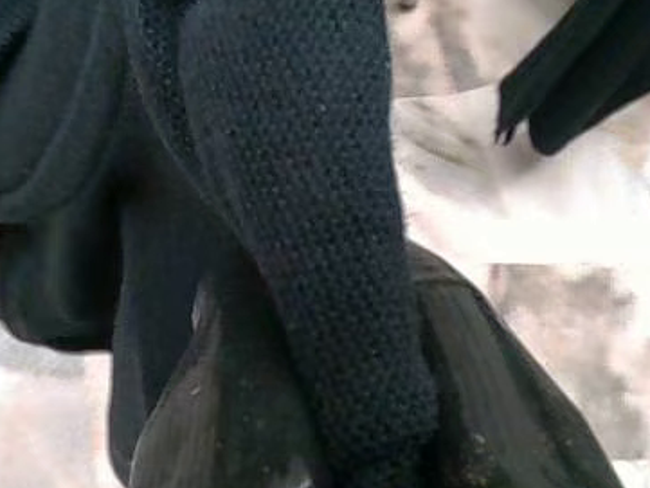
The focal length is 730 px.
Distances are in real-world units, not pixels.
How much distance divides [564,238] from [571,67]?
0.260 metres

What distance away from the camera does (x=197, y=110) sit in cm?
6.2

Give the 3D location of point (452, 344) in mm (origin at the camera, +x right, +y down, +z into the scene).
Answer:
(11, 9, 64)

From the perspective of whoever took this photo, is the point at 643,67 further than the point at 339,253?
Yes

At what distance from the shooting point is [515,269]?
1.040m

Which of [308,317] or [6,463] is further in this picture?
[6,463]

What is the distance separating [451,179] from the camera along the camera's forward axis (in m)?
1.099

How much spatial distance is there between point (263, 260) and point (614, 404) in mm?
1005

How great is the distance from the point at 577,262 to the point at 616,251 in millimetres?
77

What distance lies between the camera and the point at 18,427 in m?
0.746

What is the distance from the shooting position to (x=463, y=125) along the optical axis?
1.171 metres

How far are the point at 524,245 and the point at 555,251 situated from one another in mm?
48

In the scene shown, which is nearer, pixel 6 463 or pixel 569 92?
pixel 6 463

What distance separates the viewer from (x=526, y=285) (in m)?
1.030

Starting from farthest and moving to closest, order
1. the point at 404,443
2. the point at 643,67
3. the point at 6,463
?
the point at 643,67, the point at 6,463, the point at 404,443

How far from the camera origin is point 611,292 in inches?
42.03

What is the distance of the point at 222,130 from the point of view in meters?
0.061

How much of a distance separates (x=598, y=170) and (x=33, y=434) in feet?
3.059

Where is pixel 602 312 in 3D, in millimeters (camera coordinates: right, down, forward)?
(385, 98, 1042)

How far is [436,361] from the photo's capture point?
63 millimetres

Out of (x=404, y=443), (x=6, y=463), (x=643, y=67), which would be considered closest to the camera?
(x=404, y=443)

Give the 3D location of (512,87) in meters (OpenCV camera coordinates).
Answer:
(0.254, -0.212, 1.034)

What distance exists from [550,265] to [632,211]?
206 millimetres
